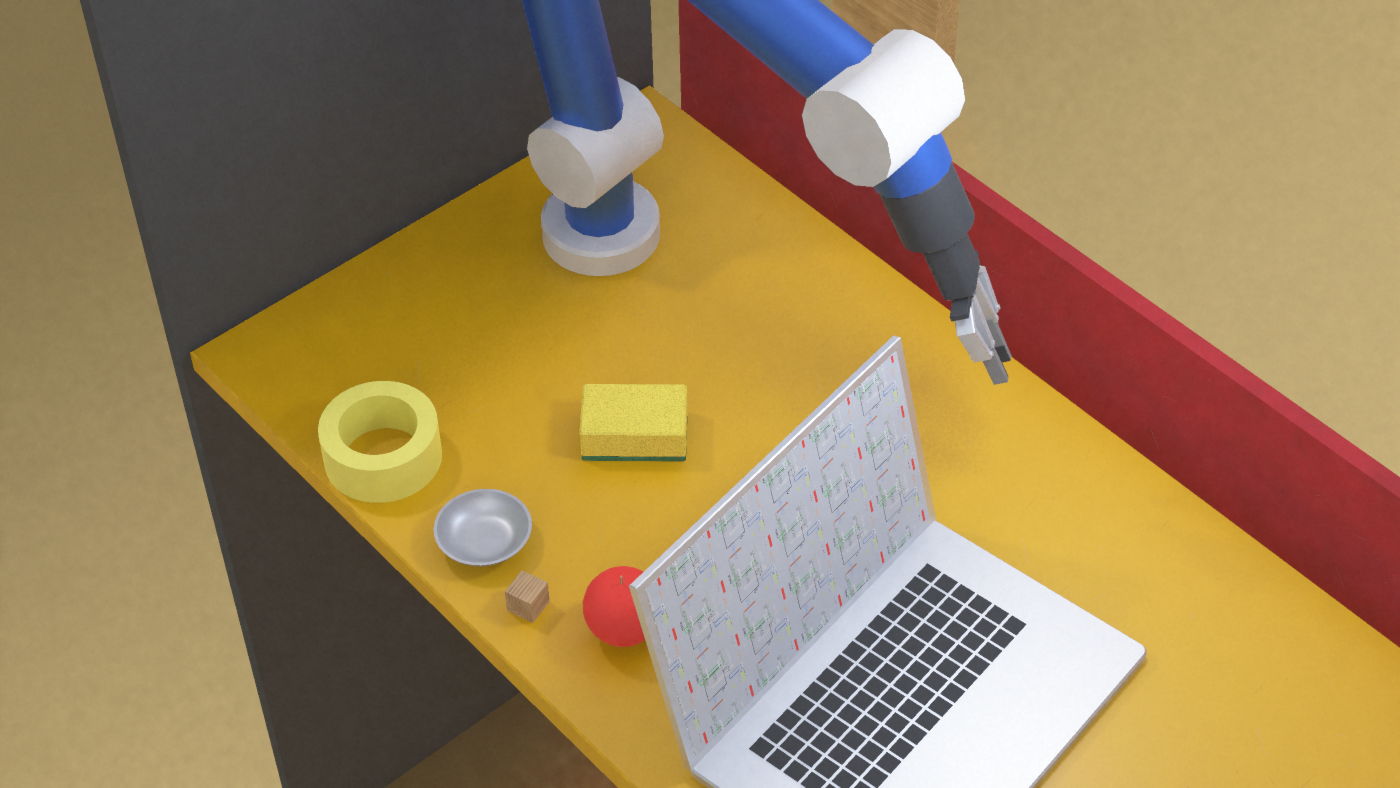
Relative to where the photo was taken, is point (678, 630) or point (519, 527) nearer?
point (678, 630)

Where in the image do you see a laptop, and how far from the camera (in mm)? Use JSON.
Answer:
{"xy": [864, 623], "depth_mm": 2212}

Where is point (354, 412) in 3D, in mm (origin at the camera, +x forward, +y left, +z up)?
(2361, 335, -18)

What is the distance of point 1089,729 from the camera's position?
7.040 ft

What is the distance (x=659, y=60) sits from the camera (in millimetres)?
4193

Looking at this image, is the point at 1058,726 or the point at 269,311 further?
the point at 269,311

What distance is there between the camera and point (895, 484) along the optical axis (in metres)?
2.221

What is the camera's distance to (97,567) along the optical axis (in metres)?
3.468

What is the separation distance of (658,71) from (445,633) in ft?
4.578

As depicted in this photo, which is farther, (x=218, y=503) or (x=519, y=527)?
(x=218, y=503)

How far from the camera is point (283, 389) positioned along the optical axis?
2.431m

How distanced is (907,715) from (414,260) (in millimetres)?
759

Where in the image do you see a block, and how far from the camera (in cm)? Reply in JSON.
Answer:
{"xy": [527, 596], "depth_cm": 221.7}

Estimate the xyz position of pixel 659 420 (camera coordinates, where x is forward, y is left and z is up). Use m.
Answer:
(2.341, 0.039, -0.025)

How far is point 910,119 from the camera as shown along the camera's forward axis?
201.6 cm

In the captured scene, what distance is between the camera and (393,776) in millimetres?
3214

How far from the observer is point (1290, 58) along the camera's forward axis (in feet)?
13.692

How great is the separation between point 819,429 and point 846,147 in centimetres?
24.6

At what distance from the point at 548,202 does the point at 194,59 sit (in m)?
0.446
